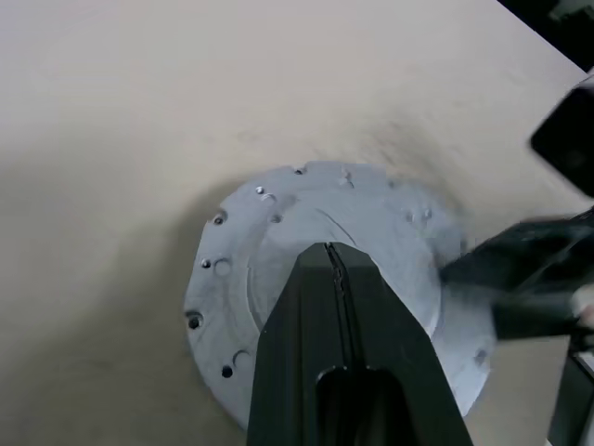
In the depth comparison of the spot at column 239, row 150 and the lid located at column 279, row 214, the closer one is the lid located at column 279, row 214.
The real-world distance between the lid located at column 279, row 214 and the spot at column 239, row 150 is approximately seven centimetres.
The depth of the spot at column 320, row 137 is twenty-one centimetres.
